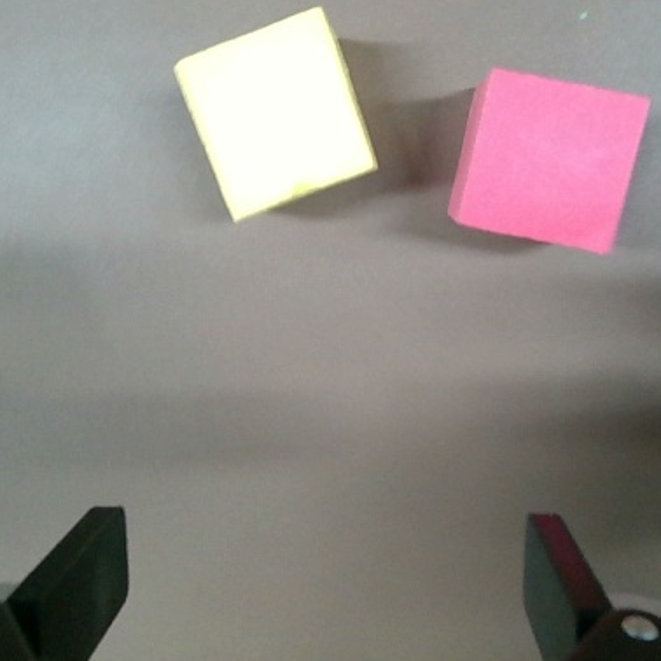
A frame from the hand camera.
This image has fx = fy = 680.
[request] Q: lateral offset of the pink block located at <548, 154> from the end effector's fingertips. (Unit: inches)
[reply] right by 3.1
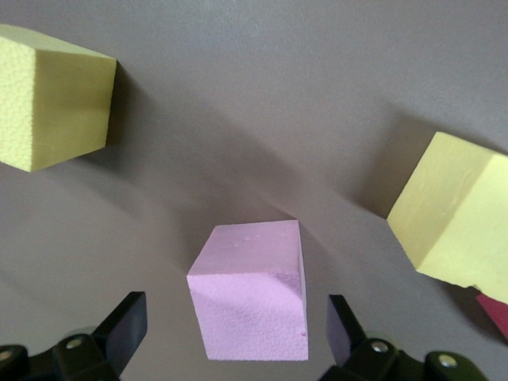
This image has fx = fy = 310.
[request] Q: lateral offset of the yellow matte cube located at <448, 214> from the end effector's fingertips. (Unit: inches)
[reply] right by 3.9
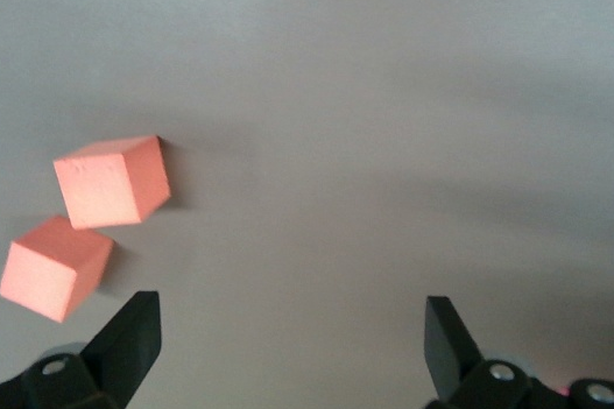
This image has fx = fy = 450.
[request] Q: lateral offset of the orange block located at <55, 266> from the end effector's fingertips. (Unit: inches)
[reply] left by 8.7
